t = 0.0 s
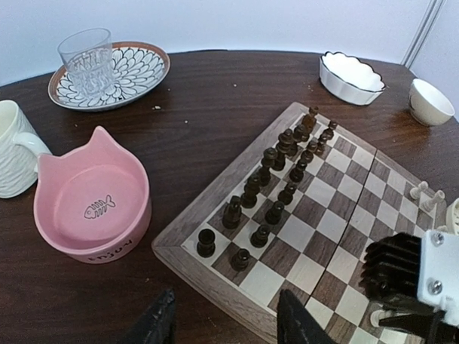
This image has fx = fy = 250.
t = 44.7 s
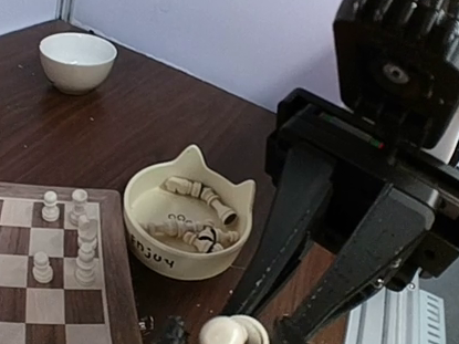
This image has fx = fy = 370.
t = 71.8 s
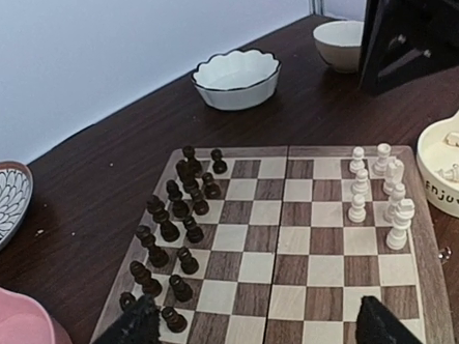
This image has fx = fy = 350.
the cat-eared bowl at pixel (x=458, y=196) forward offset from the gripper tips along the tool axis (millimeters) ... 186
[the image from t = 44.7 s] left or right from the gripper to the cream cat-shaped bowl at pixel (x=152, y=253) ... left
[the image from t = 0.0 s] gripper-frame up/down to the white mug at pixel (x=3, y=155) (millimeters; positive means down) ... -17
